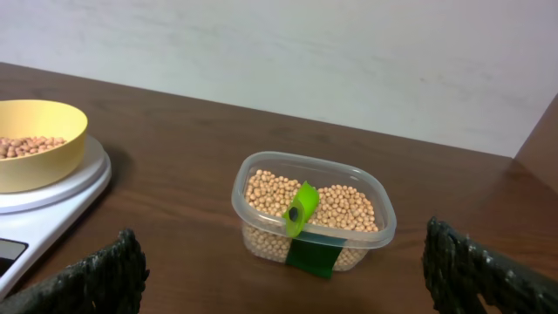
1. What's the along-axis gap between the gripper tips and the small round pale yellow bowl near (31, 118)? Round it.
9 in.
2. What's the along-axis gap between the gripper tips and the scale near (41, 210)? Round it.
6 in.
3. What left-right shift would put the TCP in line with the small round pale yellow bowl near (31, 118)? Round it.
11 in to the left.
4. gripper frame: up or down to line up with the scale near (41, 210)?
Down.
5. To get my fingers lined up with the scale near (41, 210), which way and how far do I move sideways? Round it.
9 in to the left.
